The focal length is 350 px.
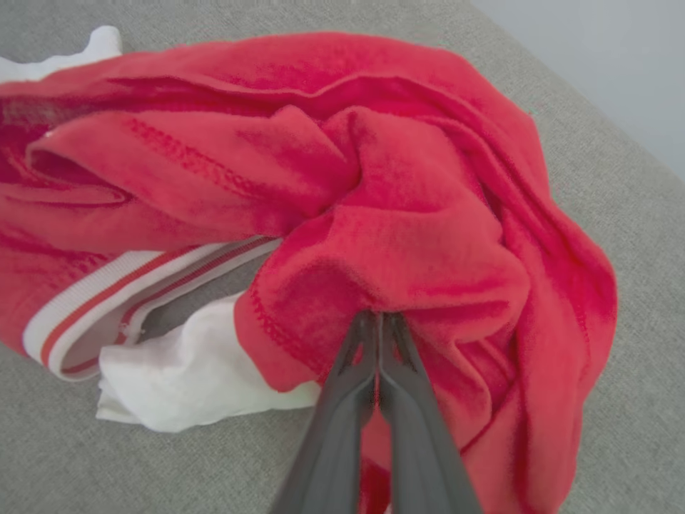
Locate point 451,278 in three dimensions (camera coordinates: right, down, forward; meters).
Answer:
(0.030, 0.006, 0.095)

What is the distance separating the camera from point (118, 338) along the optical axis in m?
0.149

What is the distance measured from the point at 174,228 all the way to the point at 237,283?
0.056 meters

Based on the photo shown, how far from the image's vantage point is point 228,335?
115mm

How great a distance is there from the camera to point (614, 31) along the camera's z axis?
0.294 metres

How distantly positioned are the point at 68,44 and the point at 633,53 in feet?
1.422

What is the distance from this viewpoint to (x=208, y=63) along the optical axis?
10.9 centimetres

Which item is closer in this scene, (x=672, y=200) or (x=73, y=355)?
(x=73, y=355)

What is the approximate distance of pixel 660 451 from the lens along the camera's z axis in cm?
15.2

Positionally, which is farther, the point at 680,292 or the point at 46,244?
the point at 680,292

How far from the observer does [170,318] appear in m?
0.161

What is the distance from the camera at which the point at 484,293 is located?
9.5 centimetres

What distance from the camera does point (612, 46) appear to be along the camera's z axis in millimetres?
295

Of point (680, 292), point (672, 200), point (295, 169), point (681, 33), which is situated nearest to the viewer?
point (295, 169)

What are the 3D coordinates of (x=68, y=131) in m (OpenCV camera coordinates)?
(-0.077, -0.035, 0.103)

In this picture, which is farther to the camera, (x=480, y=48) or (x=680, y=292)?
(x=480, y=48)

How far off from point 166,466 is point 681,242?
0.990 feet

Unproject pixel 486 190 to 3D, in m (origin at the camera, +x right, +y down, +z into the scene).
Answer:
(0.050, -0.023, 0.119)

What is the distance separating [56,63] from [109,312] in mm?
169

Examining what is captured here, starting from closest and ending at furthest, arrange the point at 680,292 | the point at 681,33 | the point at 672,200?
the point at 680,292 → the point at 672,200 → the point at 681,33

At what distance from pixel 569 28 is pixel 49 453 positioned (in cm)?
46.3

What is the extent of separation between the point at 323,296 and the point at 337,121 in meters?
0.052

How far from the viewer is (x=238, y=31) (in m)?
0.227
